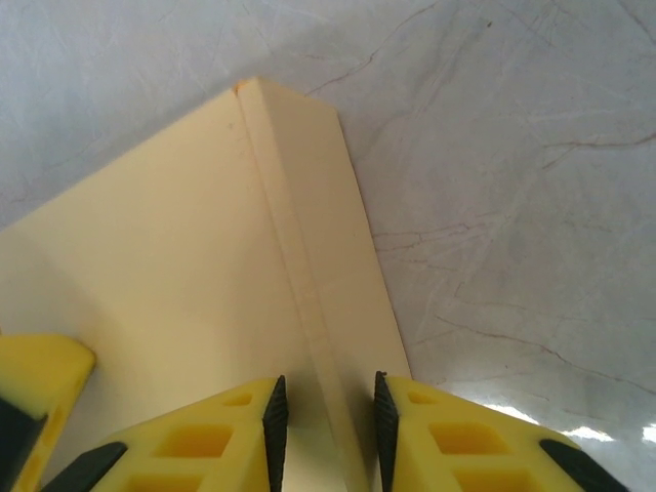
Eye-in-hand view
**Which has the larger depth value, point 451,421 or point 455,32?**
point 455,32

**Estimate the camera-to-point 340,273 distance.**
9.9 centimetres

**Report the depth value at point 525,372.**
10.5 centimetres

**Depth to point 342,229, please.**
10.6 centimetres

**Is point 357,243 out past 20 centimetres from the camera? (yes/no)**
no

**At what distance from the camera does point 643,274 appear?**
9.1 centimetres

